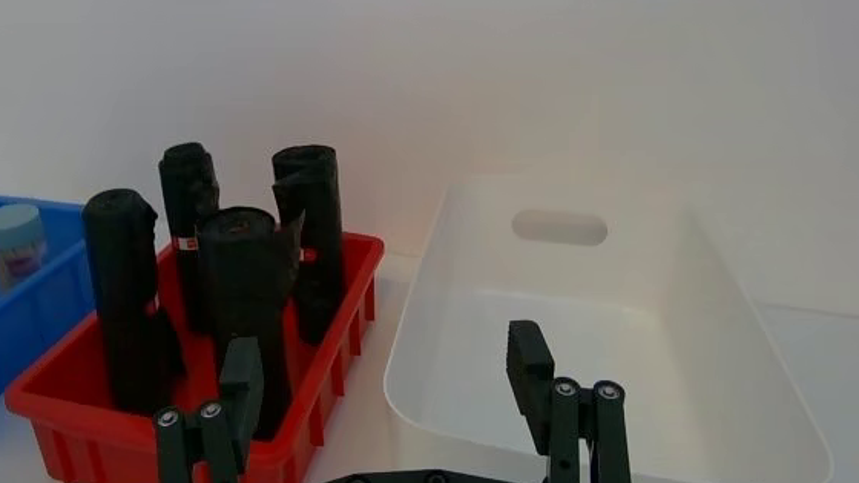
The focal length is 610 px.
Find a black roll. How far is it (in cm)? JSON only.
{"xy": [143, 351], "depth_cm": 39.4}
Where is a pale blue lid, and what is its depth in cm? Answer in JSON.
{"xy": [9, 227], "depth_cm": 50.8}
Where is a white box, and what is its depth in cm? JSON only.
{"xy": [629, 290], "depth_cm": 51.0}
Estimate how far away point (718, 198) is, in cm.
51.7
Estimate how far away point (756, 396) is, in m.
0.32
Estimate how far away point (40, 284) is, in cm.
46.7
